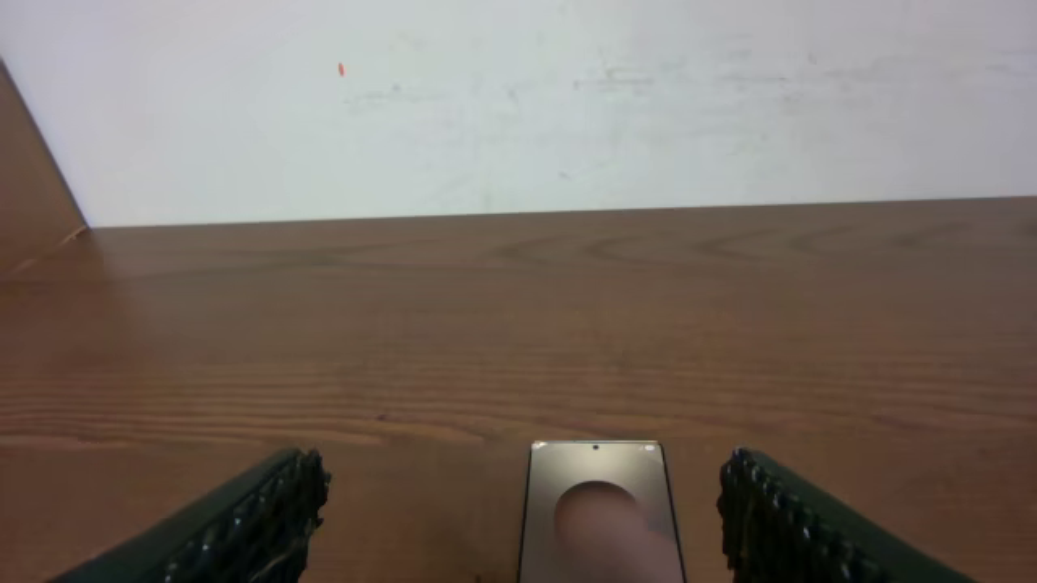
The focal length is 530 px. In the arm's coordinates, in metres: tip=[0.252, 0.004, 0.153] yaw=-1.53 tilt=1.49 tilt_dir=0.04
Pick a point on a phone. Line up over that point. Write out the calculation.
Phone: pixel (595, 510)
Where the gripper would land: below the image
Error right in the image ≈ 0.032 m
Error up in the image ≈ 0.107 m
Image right, in the arm's axes = (cos(yaw), sin(yaw)) = (cos(-1.53), sin(-1.53)) = (0.041, -0.999)
Image up, in the arm's axes = (-sin(yaw), cos(yaw)) = (0.999, 0.041)
Move = error right × image right + error up × image up = 0.032 × (0.041, -0.999) + 0.107 × (0.999, 0.041) = (0.108, -0.028) m
New position = tip + move = (0.252, 0.004) + (0.108, -0.028) = (0.360, -0.024) m
Distance to move = √(0.108² + (-0.028)²) = 0.112 m
Lined up already (within 0.02 m)? 0.112 ≥ 0.02, so no
